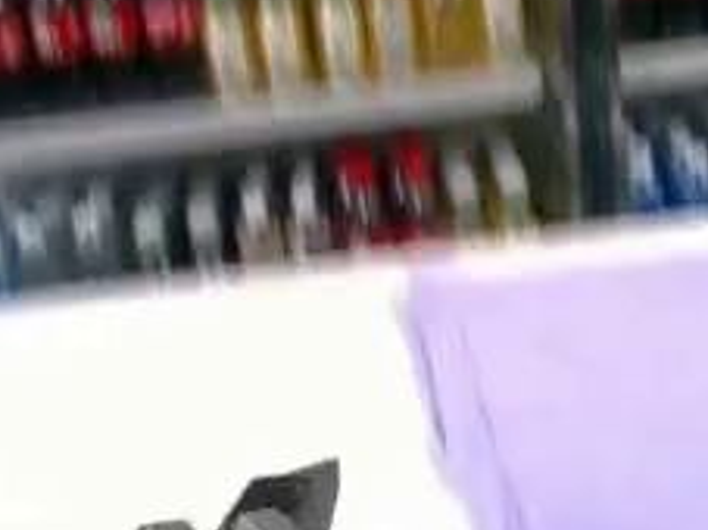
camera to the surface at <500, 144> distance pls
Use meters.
About 1.420 m from the camera.
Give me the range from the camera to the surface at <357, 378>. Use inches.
It's roughly 15.7 in from the lens.
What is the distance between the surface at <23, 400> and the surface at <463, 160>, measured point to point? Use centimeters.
approx 105.7 cm
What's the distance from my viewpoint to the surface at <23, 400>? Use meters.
About 0.416 m.
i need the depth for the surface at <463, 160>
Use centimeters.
About 141.6 cm.
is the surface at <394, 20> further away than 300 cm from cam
No
